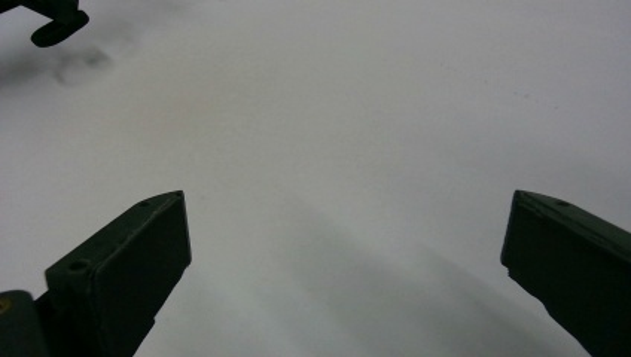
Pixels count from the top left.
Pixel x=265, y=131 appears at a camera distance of 0.19 m.
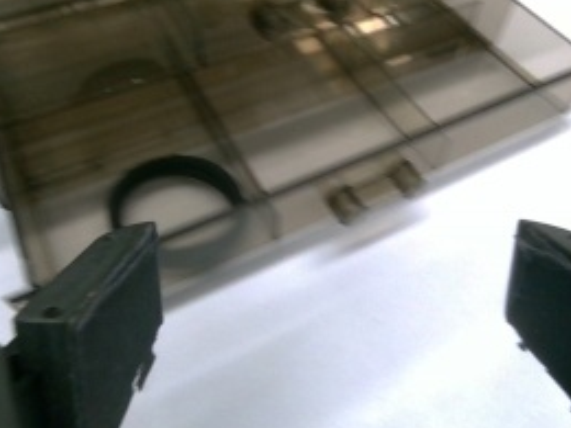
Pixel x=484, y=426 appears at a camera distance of 0.14 m.
